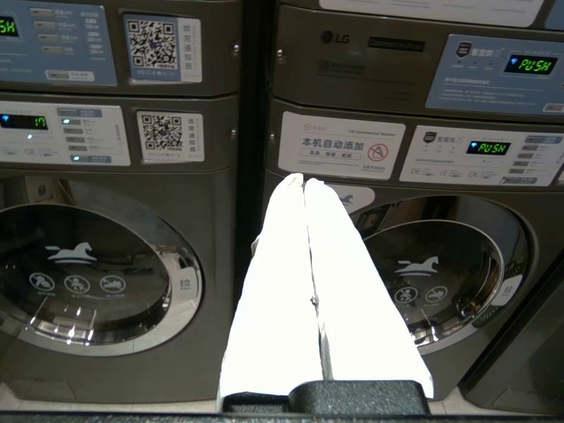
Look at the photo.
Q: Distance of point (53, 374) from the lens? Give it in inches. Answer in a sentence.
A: The depth of point (53, 374) is 40.0 in.
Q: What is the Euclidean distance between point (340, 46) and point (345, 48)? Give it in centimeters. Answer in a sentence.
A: Between point (340, 46) and point (345, 48), the distance is 0.8 cm.
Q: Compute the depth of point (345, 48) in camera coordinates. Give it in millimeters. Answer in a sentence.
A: Point (345, 48) lies at roughly 518 mm from the camera.
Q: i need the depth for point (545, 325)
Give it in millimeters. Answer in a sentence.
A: Looking through the camera, point (545, 325) is about 966 mm away.
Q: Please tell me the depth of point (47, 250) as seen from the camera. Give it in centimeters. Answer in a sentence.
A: The distance between the lens and point (47, 250) is 74.2 cm.
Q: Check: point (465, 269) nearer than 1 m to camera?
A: yes
